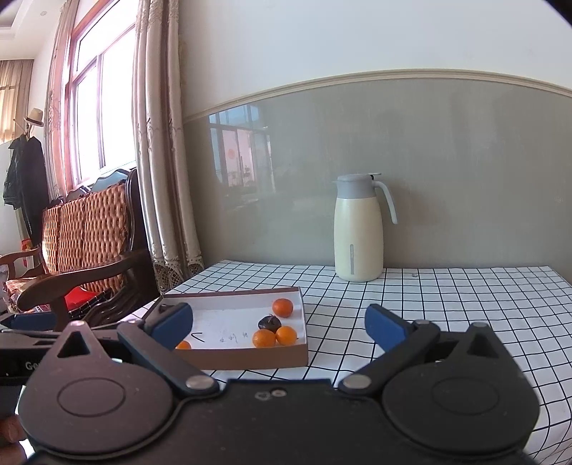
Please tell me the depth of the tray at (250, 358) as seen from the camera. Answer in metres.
0.386 m
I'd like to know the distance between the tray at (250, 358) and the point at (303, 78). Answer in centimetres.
76.0 cm
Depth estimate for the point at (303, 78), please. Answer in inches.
27.8 in
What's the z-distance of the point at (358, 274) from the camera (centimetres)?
65.7 cm
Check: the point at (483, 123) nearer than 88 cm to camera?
yes
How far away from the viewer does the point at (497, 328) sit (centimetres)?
36.3 cm
